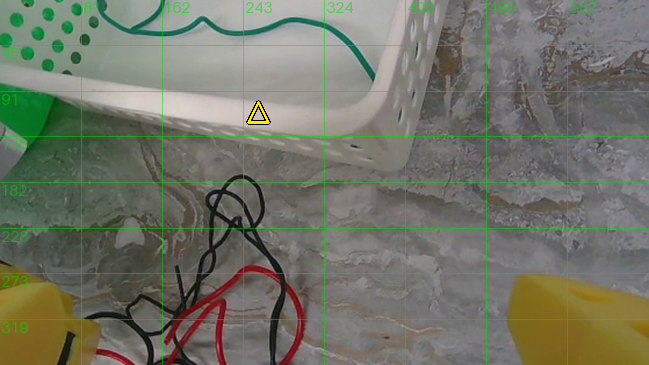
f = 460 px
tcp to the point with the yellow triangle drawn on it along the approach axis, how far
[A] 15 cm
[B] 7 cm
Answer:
B
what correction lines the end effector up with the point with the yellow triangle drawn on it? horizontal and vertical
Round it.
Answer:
Left by 1 cm / up by 1 cm
